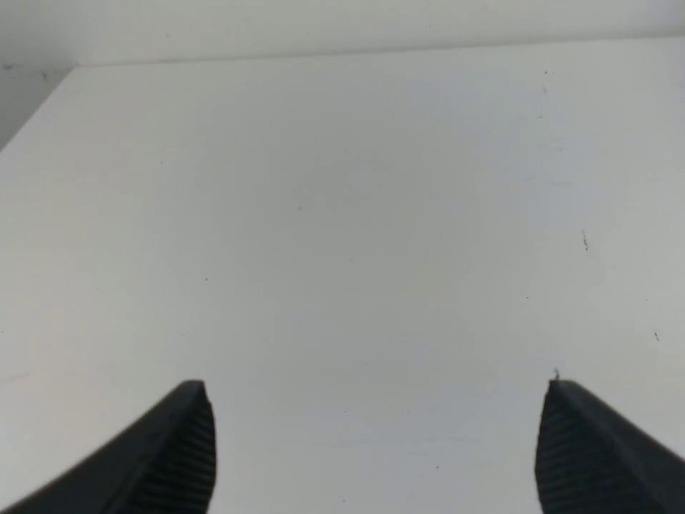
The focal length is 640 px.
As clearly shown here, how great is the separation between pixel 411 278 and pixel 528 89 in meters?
0.215

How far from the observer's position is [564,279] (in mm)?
317

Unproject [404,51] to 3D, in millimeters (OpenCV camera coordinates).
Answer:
(52, -173, 545)

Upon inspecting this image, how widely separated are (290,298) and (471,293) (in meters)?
0.090

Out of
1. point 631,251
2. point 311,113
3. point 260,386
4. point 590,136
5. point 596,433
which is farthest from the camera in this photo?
point 311,113

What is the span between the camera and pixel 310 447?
0.849 feet

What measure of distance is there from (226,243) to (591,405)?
0.924ft

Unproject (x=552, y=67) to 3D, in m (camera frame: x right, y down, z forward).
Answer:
(0.160, -0.144, 0.489)

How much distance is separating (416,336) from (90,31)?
1.370ft

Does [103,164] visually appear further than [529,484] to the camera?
Yes

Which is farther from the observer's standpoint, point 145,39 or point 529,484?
point 145,39

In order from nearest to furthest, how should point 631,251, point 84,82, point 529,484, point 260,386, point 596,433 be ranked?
point 596,433, point 529,484, point 260,386, point 631,251, point 84,82

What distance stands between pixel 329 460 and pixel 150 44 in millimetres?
427

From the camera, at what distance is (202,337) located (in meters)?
0.309

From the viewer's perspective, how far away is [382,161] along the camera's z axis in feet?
1.344

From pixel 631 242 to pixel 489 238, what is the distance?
72 mm

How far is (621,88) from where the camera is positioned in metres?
0.455

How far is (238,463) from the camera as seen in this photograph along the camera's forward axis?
0.256 m

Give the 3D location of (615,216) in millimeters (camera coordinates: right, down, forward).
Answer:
(149, -22, 349)

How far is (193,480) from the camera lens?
0.346 ft

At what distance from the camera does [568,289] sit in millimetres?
312

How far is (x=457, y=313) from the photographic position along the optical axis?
306 millimetres
